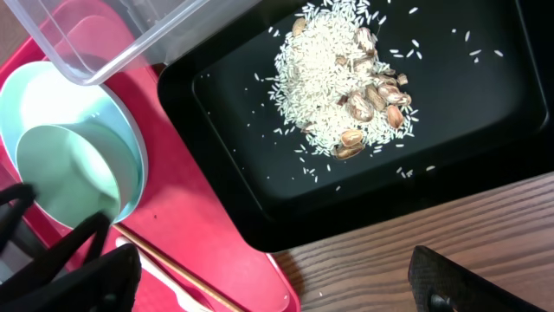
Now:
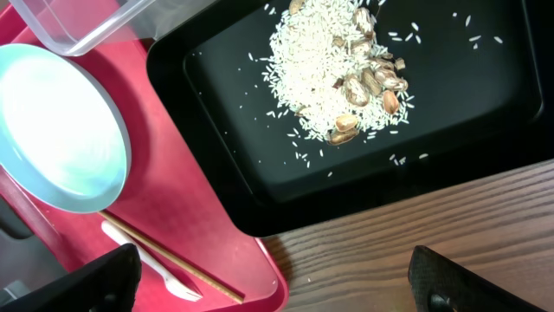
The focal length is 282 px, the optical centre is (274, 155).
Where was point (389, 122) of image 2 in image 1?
[395, 136]
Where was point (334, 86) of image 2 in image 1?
[339, 103]
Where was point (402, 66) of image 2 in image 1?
[405, 81]
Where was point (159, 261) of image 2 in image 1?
[172, 277]
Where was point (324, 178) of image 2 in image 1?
[332, 192]
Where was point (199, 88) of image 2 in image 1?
[208, 108]
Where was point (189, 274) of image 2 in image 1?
[200, 290]
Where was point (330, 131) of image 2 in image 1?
[336, 146]
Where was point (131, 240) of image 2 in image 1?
[144, 257]
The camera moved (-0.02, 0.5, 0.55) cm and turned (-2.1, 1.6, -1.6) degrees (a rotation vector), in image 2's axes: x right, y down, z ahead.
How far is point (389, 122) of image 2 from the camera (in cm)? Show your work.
Same point in image 1: (395, 136)
Lens distortion: small
Without the rotation = (395, 136) rotated by (2.1, -1.6, 1.6) degrees = (387, 129)
Parallax in y = 129 - 122 = 7 px, too small to triangulate
Estimated depth: about 23.0 cm
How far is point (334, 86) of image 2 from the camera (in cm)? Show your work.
Same point in image 1: (339, 103)
Lens distortion: small
Without the rotation = (339, 103) rotated by (2.1, -1.6, 1.6) degrees = (333, 94)
Parallax in y = 94 - 86 = 8 px, too small to triangulate
Estimated depth: about 22.1 cm
